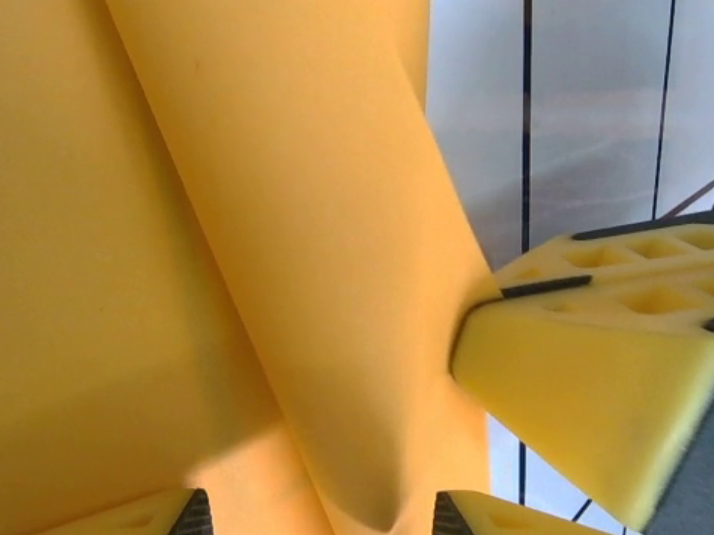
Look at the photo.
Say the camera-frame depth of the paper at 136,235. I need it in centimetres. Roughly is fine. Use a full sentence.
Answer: The image puts the paper at 136,235 at a depth of 8 centimeters.
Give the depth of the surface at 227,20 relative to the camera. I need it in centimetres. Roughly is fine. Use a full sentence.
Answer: The camera sees the surface at 227,20 at a depth of 7 centimeters.
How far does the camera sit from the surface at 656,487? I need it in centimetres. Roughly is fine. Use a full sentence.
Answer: In this image, the depth of the surface at 656,487 is roughly 9 centimeters.
